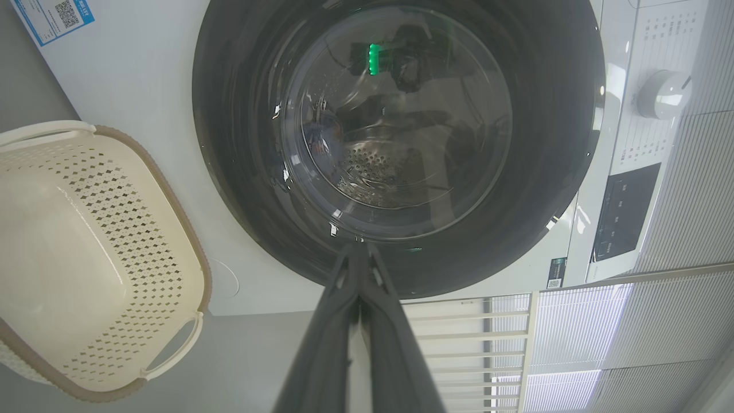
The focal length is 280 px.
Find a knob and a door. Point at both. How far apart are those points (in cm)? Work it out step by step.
Knob: at (666, 95), depth ~ 29.4 cm
Door: at (545, 143), depth ~ 31.4 cm
Difference in the image plane ~ 14.4 cm
Depth difference = 31.4 - 29.4 = 2.0 cm
Straight-line distance = sqrt(difference in the image plane**2 + depth difference**2) = sqrt(14.4**2 + 2.0**2) = 14.5 cm
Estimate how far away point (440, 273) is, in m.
0.408
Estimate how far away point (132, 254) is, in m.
0.420
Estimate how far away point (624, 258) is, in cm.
42.0
